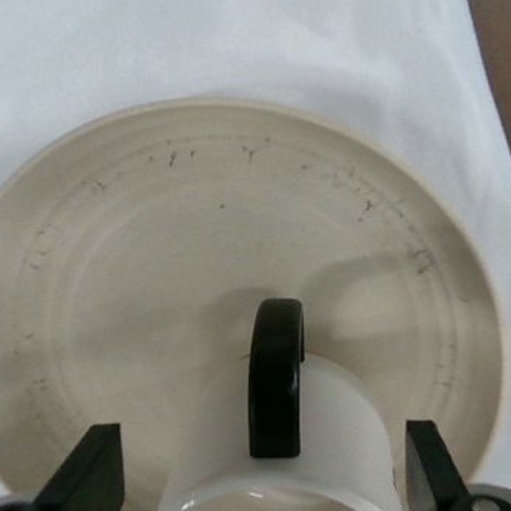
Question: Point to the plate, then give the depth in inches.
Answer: <116, 255>, 9.6 inches

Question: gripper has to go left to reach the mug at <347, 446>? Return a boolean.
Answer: false

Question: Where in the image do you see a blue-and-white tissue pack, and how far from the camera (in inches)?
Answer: I don't see any blue-and-white tissue pack in this image.

